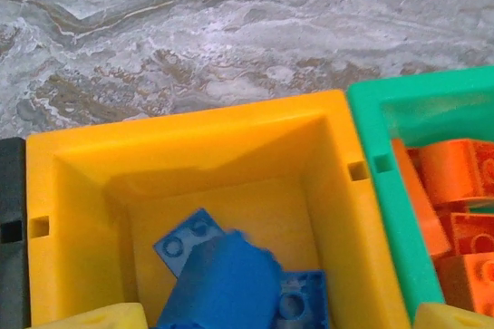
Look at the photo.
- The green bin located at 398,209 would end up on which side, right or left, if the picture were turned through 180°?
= left
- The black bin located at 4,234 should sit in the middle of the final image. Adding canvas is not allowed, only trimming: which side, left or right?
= right
